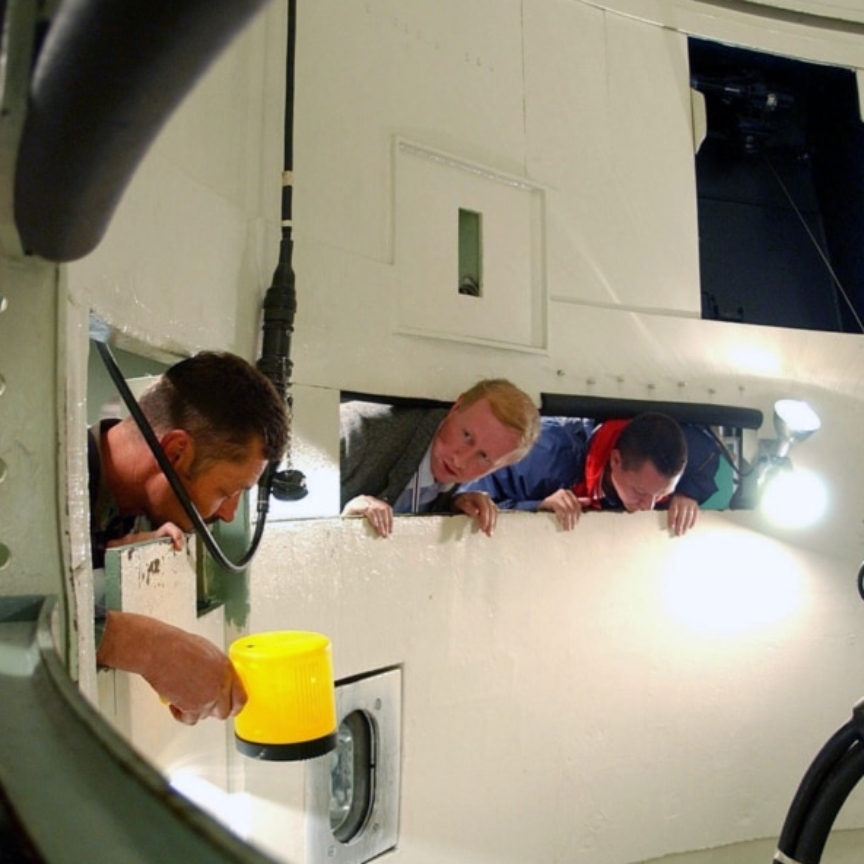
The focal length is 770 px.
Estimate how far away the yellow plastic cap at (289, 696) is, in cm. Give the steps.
Endpoints: (282, 631), (282, 761)
True size ≈ 17.4 cm
Size in pixels = 761 - 631 = 130 px
Depth = focal length · true size / size in pixels = 770 · 17.4 / 130 = 103.1 cm
